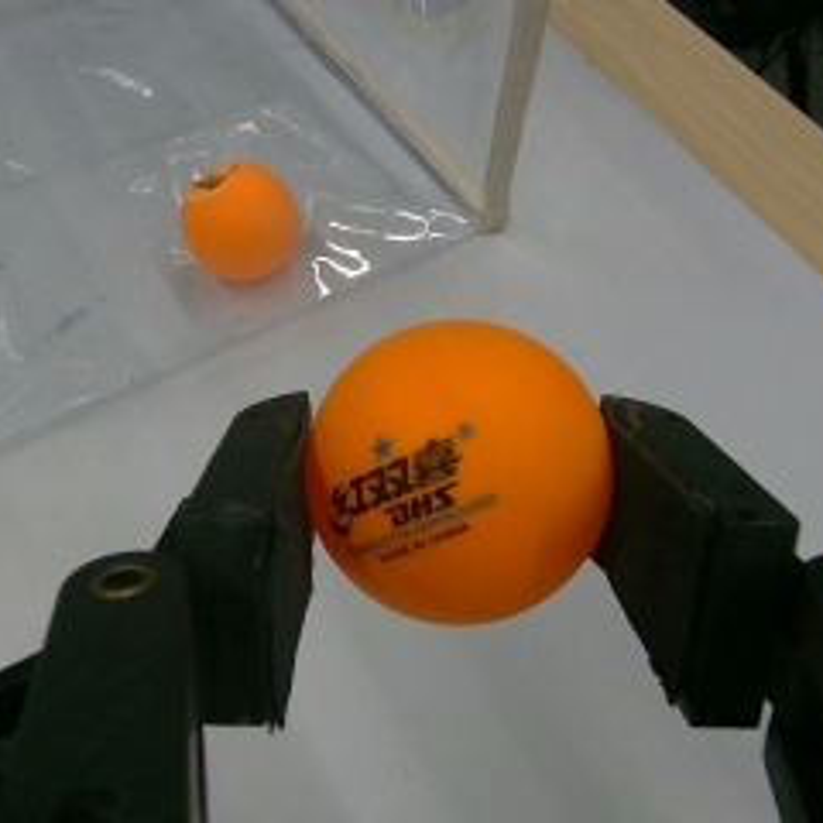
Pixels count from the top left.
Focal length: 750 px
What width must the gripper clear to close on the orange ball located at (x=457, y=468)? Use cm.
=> 3.2 centimeters
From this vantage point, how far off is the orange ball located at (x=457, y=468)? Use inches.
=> 2.7 inches
